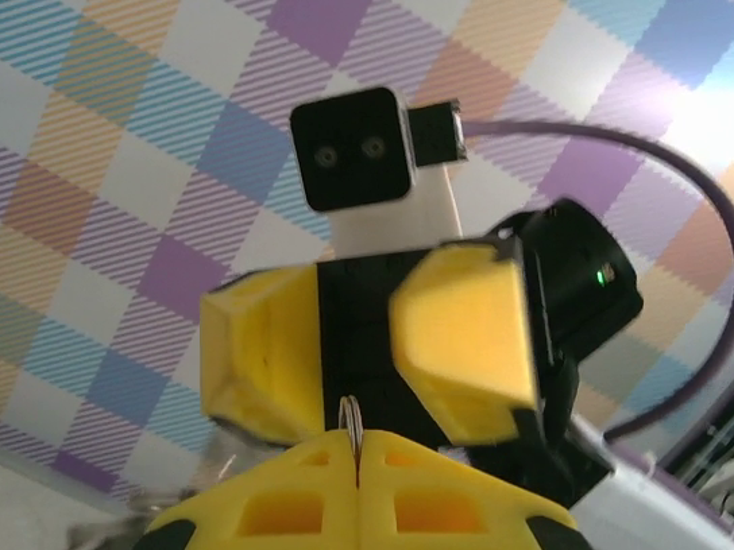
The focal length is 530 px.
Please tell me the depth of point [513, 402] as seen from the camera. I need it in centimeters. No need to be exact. 12 centimeters
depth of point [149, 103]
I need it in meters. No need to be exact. 0.58 meters
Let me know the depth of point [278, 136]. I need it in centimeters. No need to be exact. 59 centimeters
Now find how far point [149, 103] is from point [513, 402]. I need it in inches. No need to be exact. 23 inches
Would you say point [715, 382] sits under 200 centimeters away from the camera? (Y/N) Y
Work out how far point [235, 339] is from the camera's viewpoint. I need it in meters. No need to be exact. 0.12 meters
